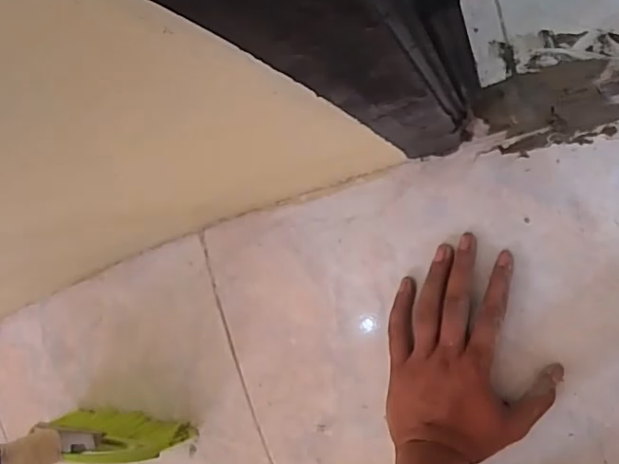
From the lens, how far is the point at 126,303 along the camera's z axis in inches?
22.94

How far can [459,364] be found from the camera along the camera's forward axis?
44.5 centimetres

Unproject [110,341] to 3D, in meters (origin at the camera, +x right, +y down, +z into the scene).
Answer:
(-0.217, 0.103, 0.590)

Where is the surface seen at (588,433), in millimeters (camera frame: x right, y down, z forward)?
(233, 175, 441)

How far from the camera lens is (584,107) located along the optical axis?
0.41 m

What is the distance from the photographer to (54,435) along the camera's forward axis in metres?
0.46

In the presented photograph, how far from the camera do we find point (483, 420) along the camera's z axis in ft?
1.41

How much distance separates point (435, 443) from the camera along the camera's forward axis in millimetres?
437

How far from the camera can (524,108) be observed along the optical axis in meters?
0.45

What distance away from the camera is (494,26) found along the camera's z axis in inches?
17.58

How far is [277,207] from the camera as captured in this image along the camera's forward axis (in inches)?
20.63
